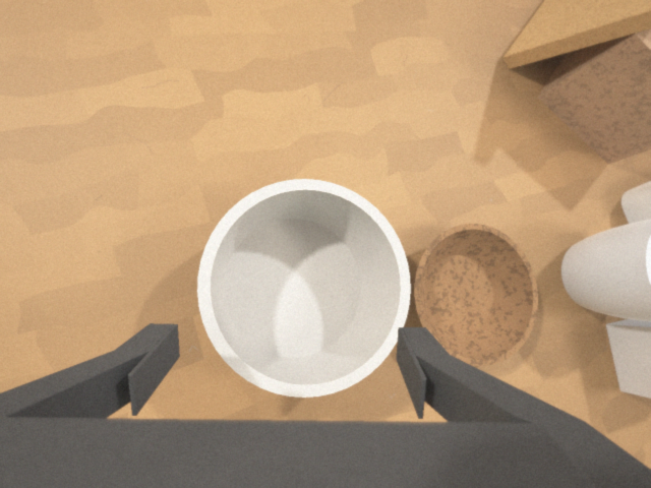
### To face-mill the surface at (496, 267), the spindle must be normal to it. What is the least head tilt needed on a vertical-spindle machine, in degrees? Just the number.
49

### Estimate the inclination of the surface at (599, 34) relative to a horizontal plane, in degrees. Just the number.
90

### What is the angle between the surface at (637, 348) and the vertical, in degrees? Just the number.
0

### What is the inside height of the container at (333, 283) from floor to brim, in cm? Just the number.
4

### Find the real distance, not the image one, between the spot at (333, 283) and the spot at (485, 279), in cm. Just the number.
10

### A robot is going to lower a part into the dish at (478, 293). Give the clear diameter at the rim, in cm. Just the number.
7

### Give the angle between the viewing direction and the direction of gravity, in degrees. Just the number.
16

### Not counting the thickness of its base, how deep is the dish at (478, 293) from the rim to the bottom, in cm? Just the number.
2

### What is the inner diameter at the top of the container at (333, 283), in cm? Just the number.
8

